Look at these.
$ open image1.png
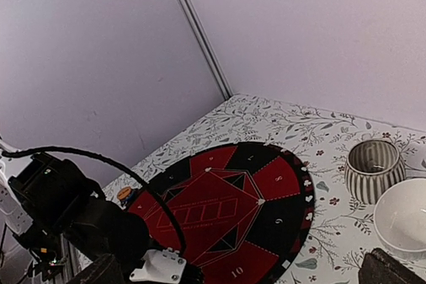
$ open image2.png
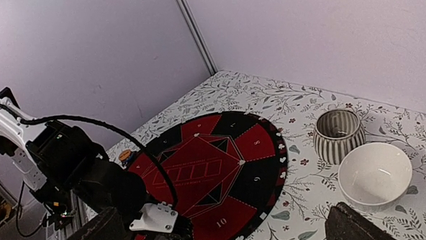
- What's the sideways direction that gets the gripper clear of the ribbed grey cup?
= left
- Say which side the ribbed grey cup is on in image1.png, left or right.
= right
